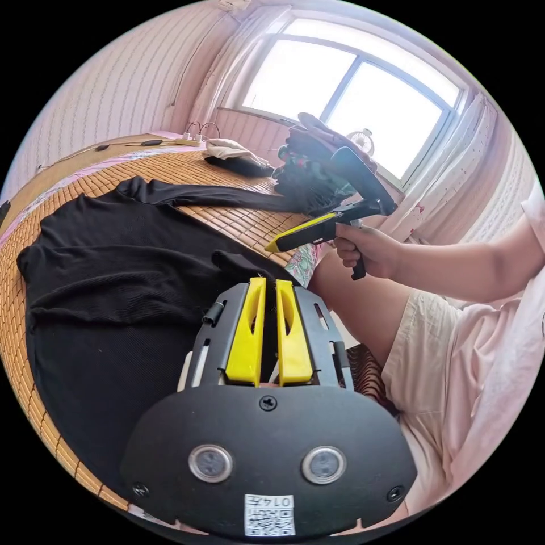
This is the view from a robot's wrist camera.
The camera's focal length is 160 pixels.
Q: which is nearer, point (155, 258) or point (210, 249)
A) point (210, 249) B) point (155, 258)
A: B)
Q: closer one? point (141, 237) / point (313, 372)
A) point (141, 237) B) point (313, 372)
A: B)
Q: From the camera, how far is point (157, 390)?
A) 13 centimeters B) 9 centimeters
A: A)
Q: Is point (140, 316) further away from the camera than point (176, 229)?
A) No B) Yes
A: A)
